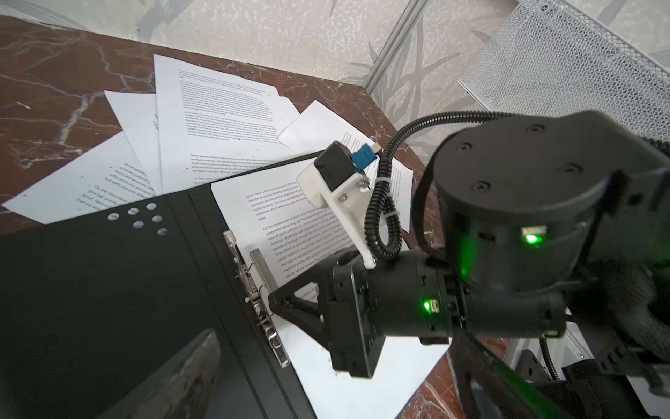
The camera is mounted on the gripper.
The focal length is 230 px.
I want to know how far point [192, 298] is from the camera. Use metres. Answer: 0.227 metres.
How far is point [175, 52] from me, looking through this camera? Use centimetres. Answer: It's about 41.4 centimetres away.
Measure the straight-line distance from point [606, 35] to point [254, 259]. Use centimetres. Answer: Roughly 68.1 centimetres in a straight line.
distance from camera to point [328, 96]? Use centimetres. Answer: About 61.0 centimetres.
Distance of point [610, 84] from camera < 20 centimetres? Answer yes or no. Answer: No.
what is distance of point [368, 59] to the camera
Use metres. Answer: I'd estimate 0.728 metres.
